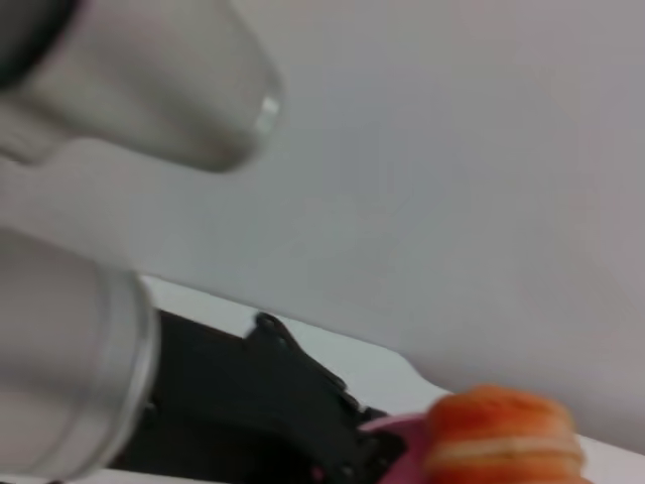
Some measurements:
[INFO] further back: pixel (575,86) or pixel (412,104): Pixel (412,104)
[INFO] farthest of pixel (172,249) and pixel (413,395): Pixel (172,249)
[INFO] pixel (438,283) depth (from camera): 46.1 cm
